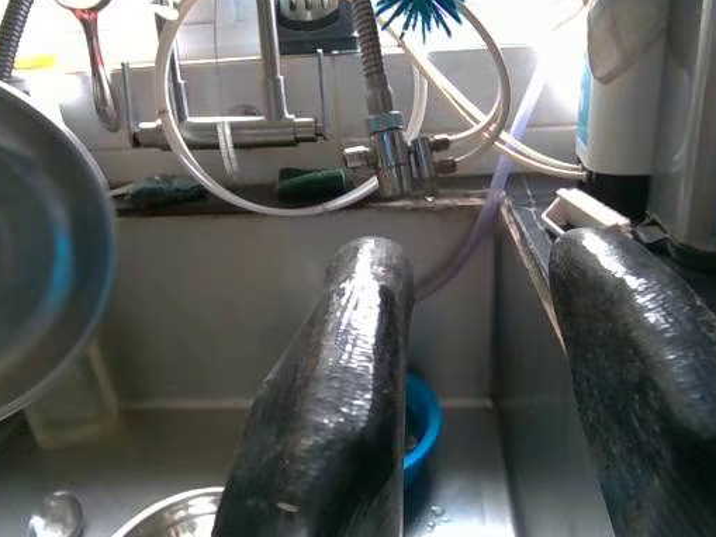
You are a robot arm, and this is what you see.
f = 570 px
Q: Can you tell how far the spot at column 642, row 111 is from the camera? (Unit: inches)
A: 14.7 in.
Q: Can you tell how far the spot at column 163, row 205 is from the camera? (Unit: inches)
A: 21.6 in.
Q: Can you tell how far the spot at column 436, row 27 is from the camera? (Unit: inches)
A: 13.7 in.
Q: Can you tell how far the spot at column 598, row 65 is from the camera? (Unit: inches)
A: 14.8 in.
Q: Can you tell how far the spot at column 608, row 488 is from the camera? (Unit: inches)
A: 2.8 in.
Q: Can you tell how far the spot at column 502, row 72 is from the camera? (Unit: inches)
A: 14.2 in.
